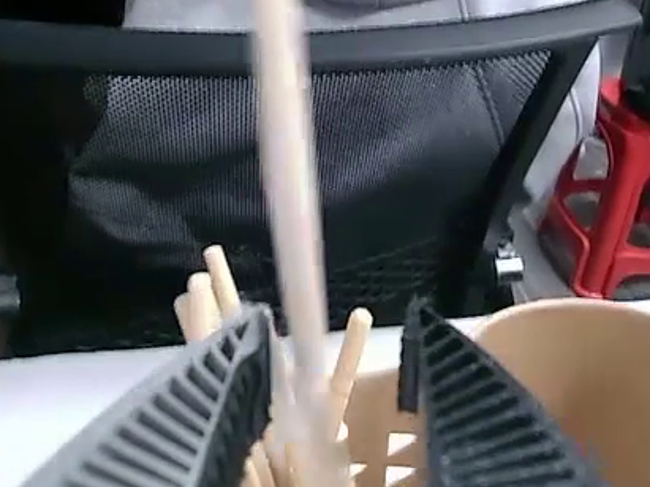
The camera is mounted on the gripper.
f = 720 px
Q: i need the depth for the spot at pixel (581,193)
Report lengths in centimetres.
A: 155.9
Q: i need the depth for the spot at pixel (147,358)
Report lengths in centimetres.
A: 40.2
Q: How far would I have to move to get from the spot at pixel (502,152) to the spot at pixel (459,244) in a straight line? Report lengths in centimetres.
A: 10.5
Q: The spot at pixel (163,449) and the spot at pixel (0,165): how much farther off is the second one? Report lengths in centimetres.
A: 40.3
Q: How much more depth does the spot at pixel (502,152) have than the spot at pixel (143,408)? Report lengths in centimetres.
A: 46.2
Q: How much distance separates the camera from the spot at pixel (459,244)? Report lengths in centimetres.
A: 63.5
